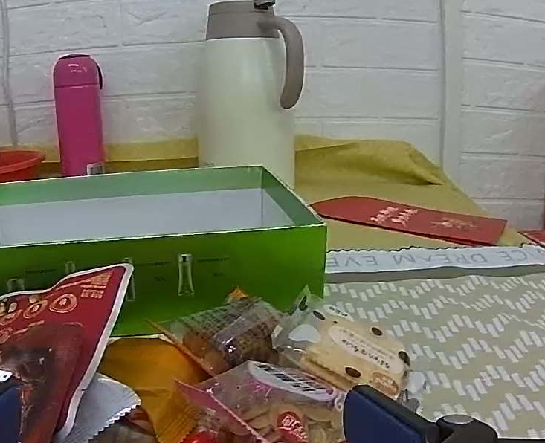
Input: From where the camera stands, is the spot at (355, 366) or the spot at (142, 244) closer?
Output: spot at (355, 366)
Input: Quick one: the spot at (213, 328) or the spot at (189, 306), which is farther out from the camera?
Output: spot at (189, 306)
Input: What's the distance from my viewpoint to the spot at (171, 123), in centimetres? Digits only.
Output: 80.9
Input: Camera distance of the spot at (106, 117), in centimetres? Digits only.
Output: 79.5
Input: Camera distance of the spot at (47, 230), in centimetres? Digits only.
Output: 52.4
